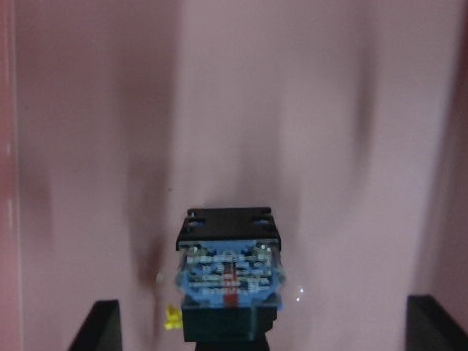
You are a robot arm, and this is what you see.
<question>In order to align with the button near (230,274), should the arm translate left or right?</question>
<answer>left</answer>
